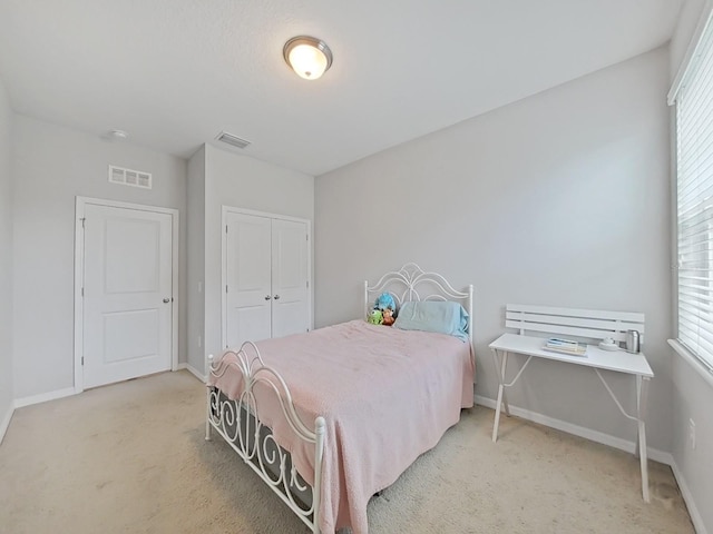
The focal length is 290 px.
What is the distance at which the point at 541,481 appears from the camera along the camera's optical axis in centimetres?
176

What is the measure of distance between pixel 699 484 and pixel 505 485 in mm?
901

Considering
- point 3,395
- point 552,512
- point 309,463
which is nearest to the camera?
point 309,463

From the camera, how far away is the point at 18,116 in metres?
2.70

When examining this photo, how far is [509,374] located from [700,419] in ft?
3.88

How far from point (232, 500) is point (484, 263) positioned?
2.57m

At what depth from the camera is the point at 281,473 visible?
1.46m

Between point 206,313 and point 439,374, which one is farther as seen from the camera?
point 206,313

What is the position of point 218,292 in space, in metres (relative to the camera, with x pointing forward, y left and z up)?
(3.43, 1.62, -0.30)

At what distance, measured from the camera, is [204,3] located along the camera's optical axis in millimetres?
1604

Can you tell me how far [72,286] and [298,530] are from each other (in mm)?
3242

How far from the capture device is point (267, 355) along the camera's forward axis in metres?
2.06

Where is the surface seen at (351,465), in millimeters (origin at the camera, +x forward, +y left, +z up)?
(1283, 22, -879)

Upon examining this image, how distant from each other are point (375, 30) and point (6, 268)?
11.5 feet

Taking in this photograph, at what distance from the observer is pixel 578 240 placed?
87.9 inches

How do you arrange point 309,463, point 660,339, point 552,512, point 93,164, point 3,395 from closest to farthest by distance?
1. point 309,463
2. point 552,512
3. point 660,339
4. point 3,395
5. point 93,164

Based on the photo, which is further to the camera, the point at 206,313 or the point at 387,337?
the point at 206,313

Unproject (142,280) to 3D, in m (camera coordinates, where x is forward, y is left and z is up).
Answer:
(3.40, 2.52, -0.16)

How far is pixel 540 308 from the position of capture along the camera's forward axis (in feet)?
7.82

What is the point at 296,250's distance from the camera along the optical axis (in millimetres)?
4289

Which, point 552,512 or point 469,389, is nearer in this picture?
point 552,512

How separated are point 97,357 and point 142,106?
262 cm

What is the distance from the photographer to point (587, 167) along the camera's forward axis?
2201 millimetres
